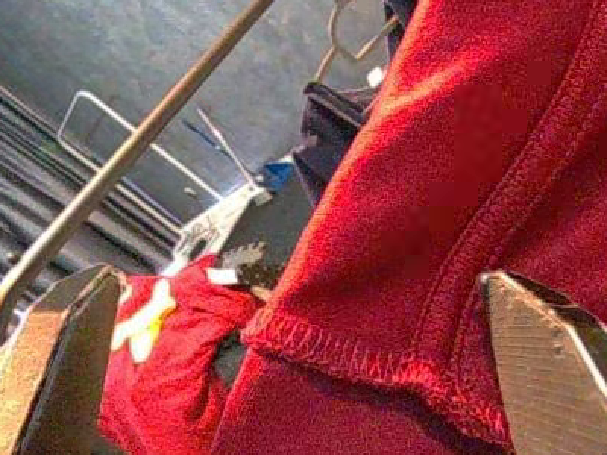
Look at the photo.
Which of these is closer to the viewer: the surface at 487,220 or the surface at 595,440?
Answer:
The surface at 595,440
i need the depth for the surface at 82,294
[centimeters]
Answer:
9.0cm
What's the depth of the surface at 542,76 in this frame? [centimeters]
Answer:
10.9cm
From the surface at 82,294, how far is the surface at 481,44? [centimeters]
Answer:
8.0cm
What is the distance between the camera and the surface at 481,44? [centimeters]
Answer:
10.9cm
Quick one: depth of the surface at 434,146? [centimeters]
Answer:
10.9cm
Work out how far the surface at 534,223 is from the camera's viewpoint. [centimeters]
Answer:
11.4cm
